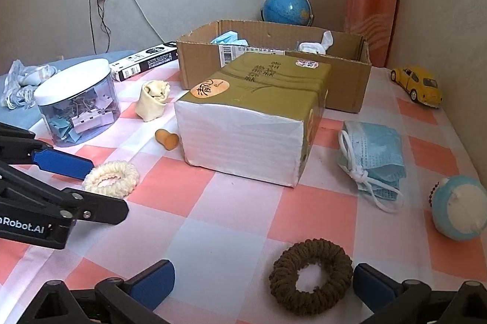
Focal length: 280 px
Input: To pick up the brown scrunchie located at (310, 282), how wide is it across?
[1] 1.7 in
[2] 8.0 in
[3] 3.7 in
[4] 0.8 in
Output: 1
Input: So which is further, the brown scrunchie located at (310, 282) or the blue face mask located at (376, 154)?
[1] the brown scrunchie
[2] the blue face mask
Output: 2
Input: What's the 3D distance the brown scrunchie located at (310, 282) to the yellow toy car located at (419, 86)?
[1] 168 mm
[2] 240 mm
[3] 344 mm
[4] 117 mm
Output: 3
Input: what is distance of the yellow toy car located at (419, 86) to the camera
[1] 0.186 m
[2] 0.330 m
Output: 2
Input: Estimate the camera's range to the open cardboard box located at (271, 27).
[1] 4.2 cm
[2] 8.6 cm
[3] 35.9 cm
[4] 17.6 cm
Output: 3
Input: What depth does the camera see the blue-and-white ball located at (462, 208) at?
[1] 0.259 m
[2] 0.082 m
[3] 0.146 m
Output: 3
